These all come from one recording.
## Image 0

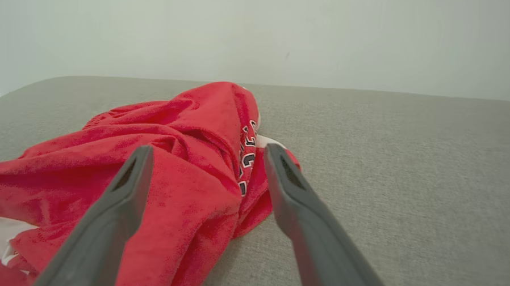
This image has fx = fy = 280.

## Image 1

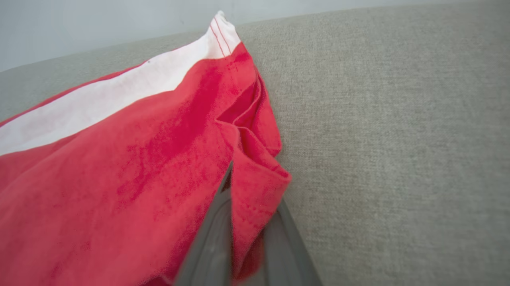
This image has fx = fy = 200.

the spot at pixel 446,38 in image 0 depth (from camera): 0.520m
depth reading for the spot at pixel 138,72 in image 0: 0.719m
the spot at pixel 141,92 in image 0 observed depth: 0.420m
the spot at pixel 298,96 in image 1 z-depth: 0.146m
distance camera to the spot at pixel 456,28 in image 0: 0.507m
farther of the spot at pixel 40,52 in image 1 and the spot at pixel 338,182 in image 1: the spot at pixel 40,52 in image 1
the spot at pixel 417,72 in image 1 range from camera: 0.142m
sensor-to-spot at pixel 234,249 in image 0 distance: 0.201m
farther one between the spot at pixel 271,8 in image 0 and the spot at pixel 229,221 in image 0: the spot at pixel 271,8 in image 0
